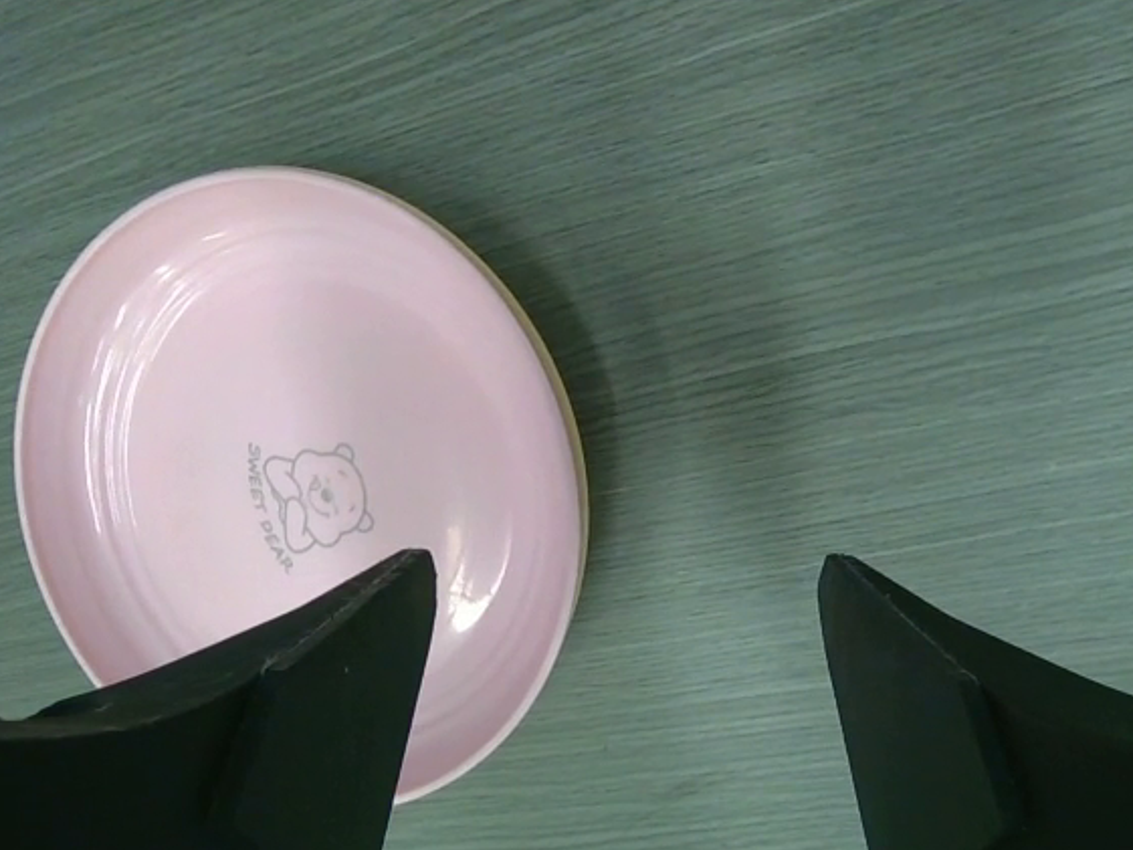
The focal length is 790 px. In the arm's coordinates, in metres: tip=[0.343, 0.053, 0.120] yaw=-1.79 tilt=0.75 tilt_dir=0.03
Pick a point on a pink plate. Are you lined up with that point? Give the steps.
Pink plate: pixel (285, 388)
Spot straight below the gripper: (701, 485)
Error right in the picture ~ -0.133 m
Error up in the picture ~ 0.029 m
Picture right, in the arm's axes = (cos(yaw), sin(yaw)) = (cos(-1.79), sin(-1.79)) = (-0.217, -0.976)
Picture up, in the arm's axes = (-sin(yaw), cos(yaw)) = (0.976, -0.217)
Move = error right * picture right + error up * picture up = -0.133 * (-0.217, -0.976) + 0.029 * (0.976, -0.217) = (0.057, 0.124) m
New position = tip + move = (0.343, 0.053) + (0.057, 0.124) = (0.400, 0.177) m
Distance to move = sqrt(0.057**2 + 0.124**2) = 0.136 m
Lined up (within 0.02 m)? 0.136 >= 0.02, so no
